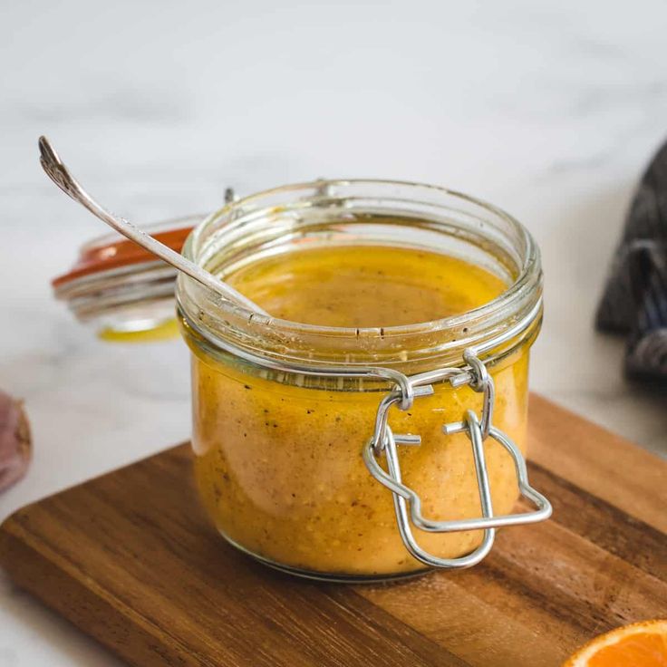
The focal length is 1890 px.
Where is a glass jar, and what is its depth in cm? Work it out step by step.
Position in the image: (362, 392)
Endpoints: (356, 180), (367, 577)
Apparent span = √((367 - 356)² + (577 - 180)²) = 397 px
Real span ≈ 10.1 cm
Distance = focal length · real span / apparent span = 1890 · 10.1 / 397 = 48.1 cm
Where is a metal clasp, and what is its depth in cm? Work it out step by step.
Position in the image: (477, 441)
Endpoints: (426, 372), (477, 563)
Apparent span = √((477 - 426)² + (563 - 372)²) = 198 px
Real span ≈ 4.8 cm
Distance = focal length · real span / apparent span = 1890 · 4.8 / 198 = 45.8 cm
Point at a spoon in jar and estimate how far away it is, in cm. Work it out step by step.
Position in the image: (133, 231)
Endpoints: (39, 160), (267, 316)
Apparent span = √((267 - 39)² + (316 - 160)²) = 276 px
Real span ≈ 6.8 cm
Distance = focal length · real span / apparent span = 1890 · 6.8 / 276 = 46.6 cm
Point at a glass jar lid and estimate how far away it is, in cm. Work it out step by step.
Position in the image: (126, 284)
Endpoints: (75, 316), (202, 218)
Apparent span = √((202 - 75)² + (316 - 218)²) = 160 px
Real span ≈ 4.9 cm
Distance = focal length · real span / apparent span = 1890 · 4.9 / 160 = 57.9 cm
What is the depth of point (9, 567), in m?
0.515
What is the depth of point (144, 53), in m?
0.741
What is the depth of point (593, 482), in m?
0.548
